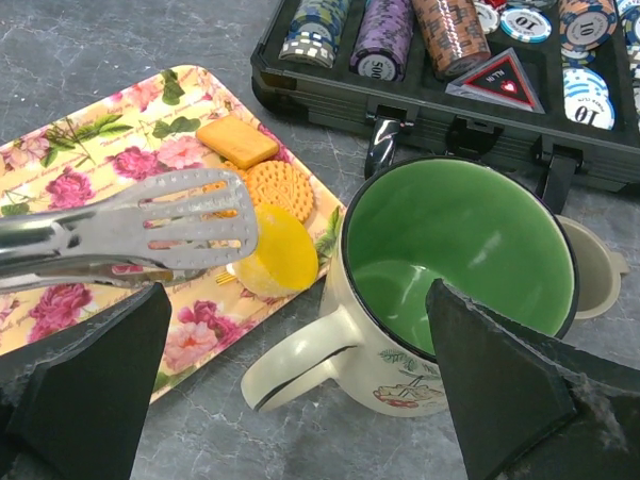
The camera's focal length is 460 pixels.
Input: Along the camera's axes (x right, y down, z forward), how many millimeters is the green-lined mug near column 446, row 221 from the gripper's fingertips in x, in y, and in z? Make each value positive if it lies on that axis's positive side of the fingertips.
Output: (80, -28, 100)
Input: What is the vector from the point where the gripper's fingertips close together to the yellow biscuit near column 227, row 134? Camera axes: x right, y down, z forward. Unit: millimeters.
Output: (-52, -94, 181)
